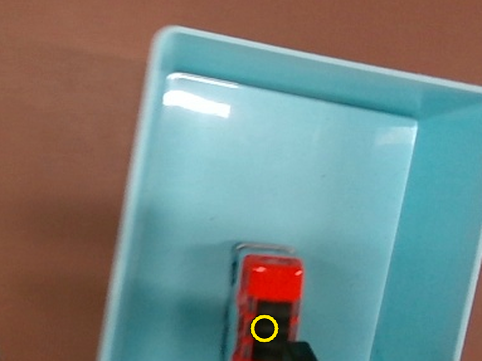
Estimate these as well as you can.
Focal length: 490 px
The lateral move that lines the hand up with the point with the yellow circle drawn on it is 8 cm to the right.
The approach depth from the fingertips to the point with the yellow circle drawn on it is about 19 cm.
